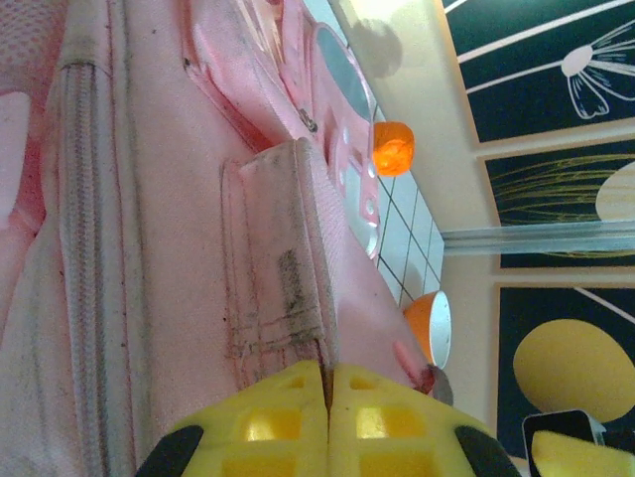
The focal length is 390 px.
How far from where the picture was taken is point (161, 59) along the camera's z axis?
4.83 inches

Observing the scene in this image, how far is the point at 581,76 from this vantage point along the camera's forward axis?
20.00 inches

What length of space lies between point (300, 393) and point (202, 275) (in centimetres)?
5.3

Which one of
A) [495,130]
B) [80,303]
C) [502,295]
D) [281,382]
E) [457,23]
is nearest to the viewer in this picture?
[281,382]

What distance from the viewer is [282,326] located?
107 mm

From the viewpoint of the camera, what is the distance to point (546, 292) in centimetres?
75.9

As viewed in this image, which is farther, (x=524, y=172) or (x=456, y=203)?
(x=456, y=203)

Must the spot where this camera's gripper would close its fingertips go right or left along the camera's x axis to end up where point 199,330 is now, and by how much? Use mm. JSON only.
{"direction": "left", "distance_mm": 34}

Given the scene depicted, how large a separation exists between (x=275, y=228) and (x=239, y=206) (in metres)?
0.017

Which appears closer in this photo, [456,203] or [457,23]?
[457,23]

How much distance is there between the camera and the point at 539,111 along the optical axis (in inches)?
22.38

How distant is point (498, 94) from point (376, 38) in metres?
0.195

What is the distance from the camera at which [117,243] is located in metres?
0.107

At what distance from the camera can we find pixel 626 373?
64.3 cm

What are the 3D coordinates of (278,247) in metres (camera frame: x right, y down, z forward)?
(-0.011, 0.002, 0.114)

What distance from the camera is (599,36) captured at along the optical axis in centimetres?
46.3

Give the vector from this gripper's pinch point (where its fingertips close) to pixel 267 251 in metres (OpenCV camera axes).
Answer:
(-0.016, -0.031, 0.022)

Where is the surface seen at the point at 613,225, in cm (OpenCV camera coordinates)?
(56.4, -2.9, 73.5)

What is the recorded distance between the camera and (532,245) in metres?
0.800

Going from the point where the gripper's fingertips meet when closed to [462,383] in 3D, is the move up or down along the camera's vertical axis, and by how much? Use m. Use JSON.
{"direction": "down", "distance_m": 0.235}

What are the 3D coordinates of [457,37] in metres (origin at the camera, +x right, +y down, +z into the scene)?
(0.183, -0.261, 0.500)

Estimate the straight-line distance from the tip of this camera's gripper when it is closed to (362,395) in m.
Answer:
0.021

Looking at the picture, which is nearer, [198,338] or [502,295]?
[198,338]

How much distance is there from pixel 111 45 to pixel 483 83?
55.2cm

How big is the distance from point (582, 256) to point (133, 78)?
2.854 ft

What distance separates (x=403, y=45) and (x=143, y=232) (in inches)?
20.46

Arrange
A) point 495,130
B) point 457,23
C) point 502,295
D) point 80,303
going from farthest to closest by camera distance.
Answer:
1. point 502,295
2. point 495,130
3. point 457,23
4. point 80,303
